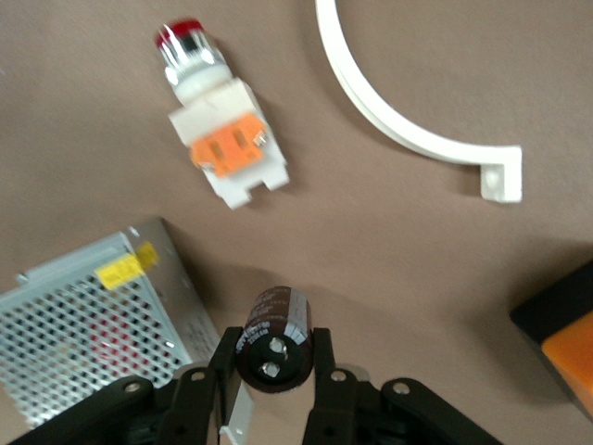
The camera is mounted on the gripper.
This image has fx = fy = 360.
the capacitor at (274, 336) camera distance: 14 centimetres.
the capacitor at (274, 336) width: 3 centimetres.
